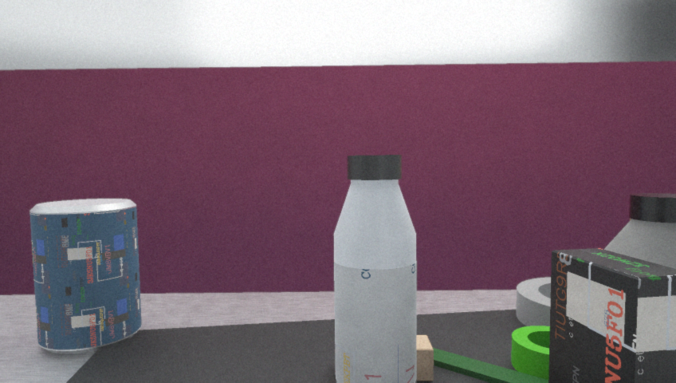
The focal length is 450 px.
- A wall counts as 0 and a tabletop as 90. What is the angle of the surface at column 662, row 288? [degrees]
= 0
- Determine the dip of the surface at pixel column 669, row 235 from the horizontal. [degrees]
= 55
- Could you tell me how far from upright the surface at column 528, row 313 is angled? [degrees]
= 0
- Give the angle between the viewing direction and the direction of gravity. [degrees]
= 86
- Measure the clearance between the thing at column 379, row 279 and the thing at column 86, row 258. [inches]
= 7.4
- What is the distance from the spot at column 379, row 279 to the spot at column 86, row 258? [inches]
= 9.0
